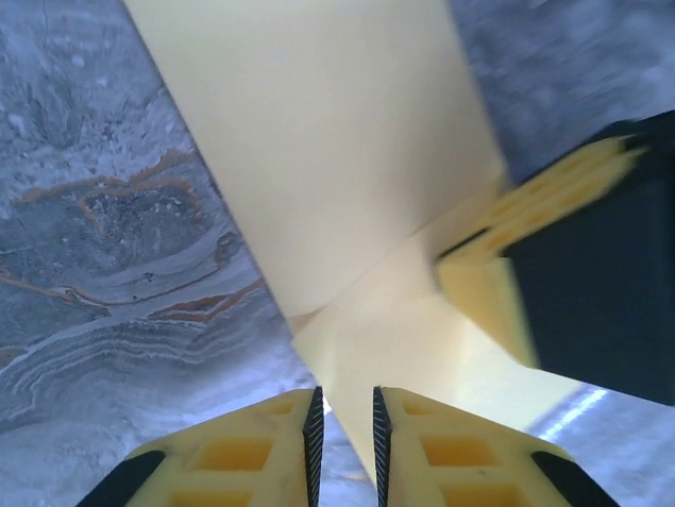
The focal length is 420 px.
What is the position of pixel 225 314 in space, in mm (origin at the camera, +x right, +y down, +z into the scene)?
(-33, 18, 123)

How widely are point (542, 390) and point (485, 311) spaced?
0.071 metres

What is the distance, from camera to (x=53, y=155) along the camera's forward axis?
106 millimetres

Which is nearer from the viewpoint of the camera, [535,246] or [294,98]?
[535,246]

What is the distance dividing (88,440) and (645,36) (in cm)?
24.7

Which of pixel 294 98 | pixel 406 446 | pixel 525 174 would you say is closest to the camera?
pixel 406 446

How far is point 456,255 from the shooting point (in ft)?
0.430

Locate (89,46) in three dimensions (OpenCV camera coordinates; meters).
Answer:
(-0.063, -0.053, 0.106)

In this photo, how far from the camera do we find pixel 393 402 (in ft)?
0.261

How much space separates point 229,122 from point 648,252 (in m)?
0.108

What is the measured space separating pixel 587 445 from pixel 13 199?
0.734 ft

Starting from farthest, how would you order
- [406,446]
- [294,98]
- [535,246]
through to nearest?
[294,98] > [535,246] > [406,446]

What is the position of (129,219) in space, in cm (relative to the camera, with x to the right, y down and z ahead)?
(-5.6, -0.9, 11.2)

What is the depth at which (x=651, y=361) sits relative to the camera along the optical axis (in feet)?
0.309

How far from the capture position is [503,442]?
2.54 inches

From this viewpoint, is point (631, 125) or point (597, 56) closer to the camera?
point (631, 125)

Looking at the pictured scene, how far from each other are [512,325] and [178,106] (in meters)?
0.108

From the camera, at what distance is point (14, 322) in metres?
0.106

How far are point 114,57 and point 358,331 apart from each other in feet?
0.343

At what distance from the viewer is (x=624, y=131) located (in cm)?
11.4

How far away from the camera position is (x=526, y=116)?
15.3cm

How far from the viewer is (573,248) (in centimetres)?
9.3
